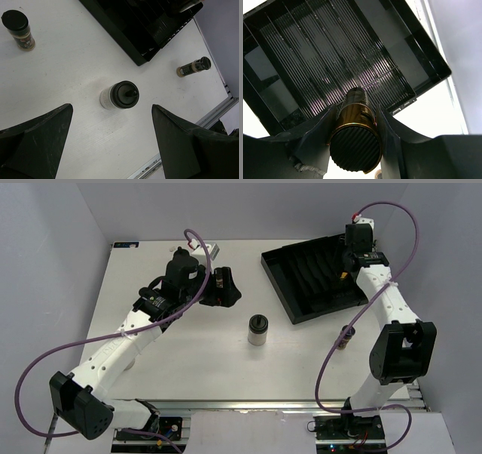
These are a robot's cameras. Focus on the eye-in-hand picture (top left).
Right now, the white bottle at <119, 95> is 16.4 centimetres from the gripper tips.
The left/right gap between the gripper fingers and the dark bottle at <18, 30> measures 17.6 centimetres to the left.
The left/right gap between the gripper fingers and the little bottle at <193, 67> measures 24.6 centimetres to the right.
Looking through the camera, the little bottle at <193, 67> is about 45.9 centimetres away.
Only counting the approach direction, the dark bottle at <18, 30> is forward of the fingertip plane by 17.2 centimetres.
